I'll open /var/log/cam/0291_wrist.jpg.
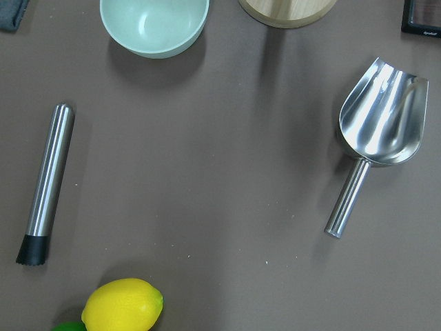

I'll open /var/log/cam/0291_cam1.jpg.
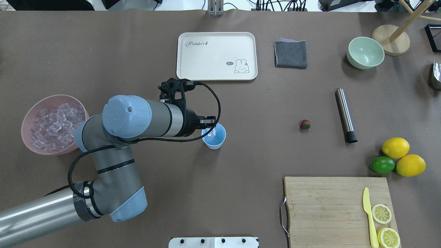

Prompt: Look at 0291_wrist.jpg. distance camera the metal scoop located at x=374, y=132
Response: Approximately 38.4 cm

